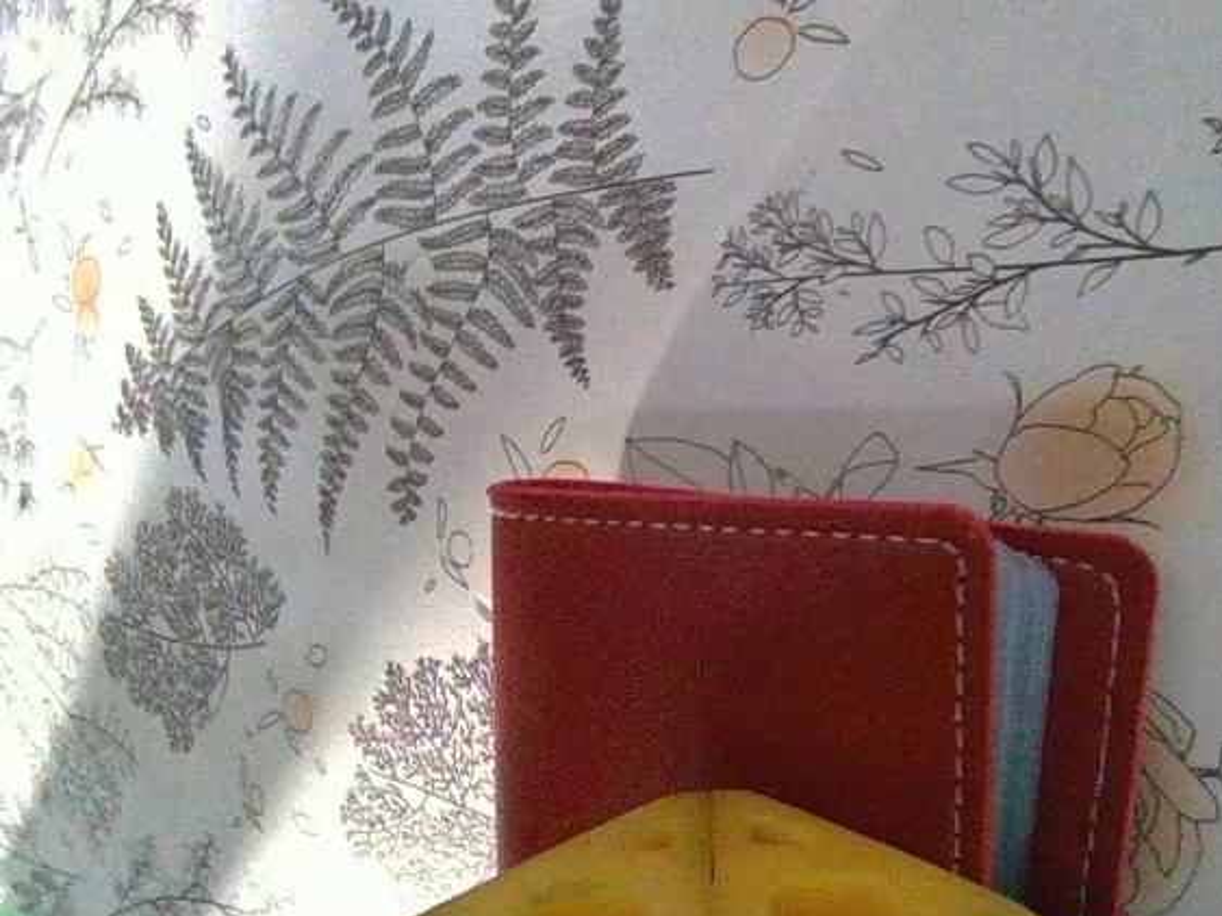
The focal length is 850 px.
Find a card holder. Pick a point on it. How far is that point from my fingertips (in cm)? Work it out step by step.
Where the fingertips would meet: pixel (711, 843), depth ≈ 9.3 cm
Card holder: pixel (784, 650), depth ≈ 9.0 cm
Ahead = object depth - fingertip depth = 9.0 - 9.3 = -0.3 cm
Right of the fingertips ≈ 0.8 cm
Down from the fingertips ≈ -2.2 cm
Straight-line distance = sqrt(ahead^2 + right^2 + down^2) = sqrt((-0.3)^2 + 0.8^2 + (-2.2)^2) = 2.4 cm
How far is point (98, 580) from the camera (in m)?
0.205
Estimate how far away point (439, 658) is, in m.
0.145
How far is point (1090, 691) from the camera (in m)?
0.088
